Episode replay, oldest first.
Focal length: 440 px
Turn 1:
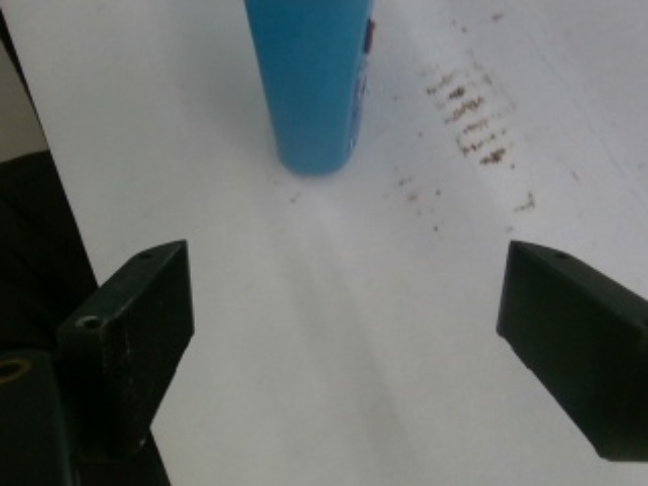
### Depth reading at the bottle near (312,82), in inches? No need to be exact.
7

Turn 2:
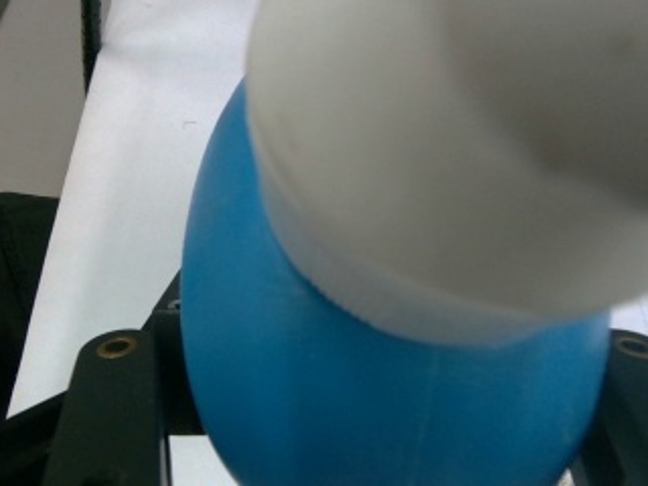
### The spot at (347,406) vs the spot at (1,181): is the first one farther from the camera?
no

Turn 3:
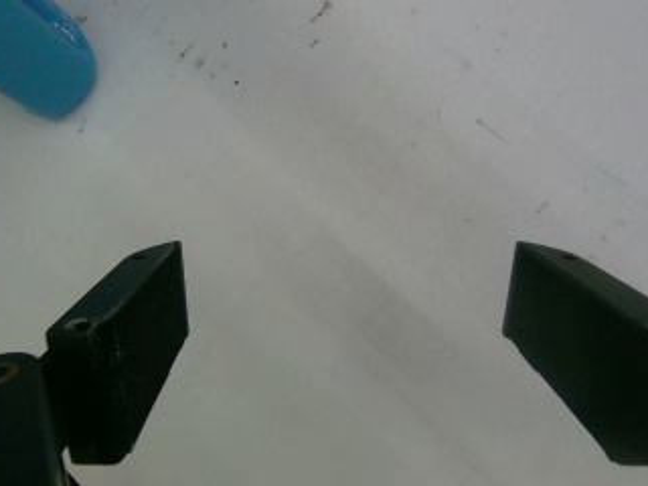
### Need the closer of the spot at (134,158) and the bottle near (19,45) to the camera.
bottle near (19,45)

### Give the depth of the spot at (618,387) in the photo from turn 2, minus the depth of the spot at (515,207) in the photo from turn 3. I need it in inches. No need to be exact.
-5

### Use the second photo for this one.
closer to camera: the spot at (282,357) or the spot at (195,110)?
spot at (282,357)

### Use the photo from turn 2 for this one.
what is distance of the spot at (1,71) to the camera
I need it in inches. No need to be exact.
39

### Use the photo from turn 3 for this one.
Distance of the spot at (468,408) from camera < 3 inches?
no

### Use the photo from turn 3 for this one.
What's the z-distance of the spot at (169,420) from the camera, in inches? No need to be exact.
7

